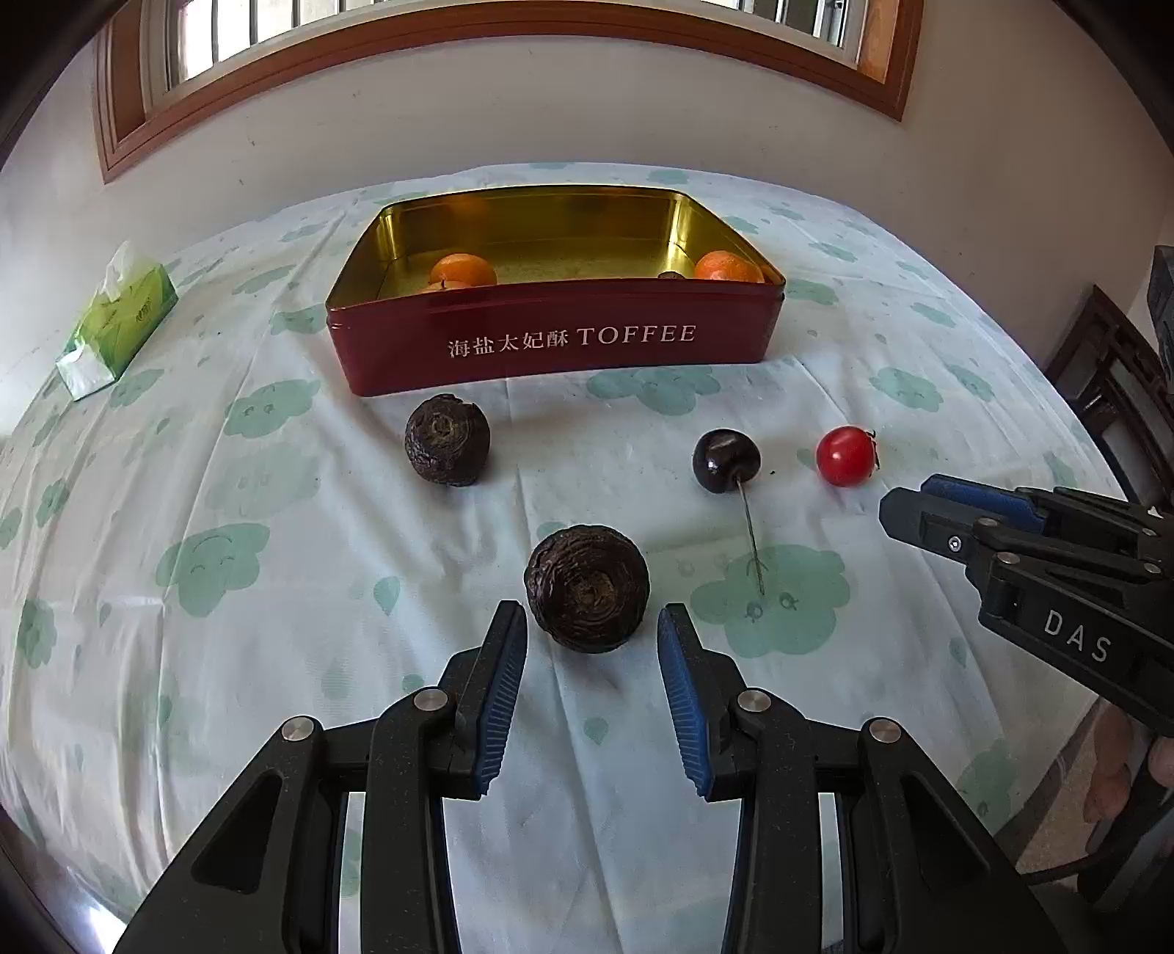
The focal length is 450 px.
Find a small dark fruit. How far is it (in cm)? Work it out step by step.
Location: (727, 459)
Edge pixels: (707, 432), (738, 481)
Size in the image = √((738 − 707)² + (481 − 432)²) = 58 px
True size ≈ 2.3 cm
Depth = focal length × true size ÷ size in the image = 450 × 2.3 ÷ 58 = 17.8 cm
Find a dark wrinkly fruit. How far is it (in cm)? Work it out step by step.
Location: (585, 574)
Edge pixels: (587, 525), (587, 652)
Size in the image = 652 − 525 = 127 px
True size ≈ 3.8 cm
Depth = focal length × true size ÷ size in the image = 450 × 3.8 ÷ 127 = 13.5 cm
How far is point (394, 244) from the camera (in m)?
0.29
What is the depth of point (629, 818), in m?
0.11
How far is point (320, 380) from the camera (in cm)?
21.1
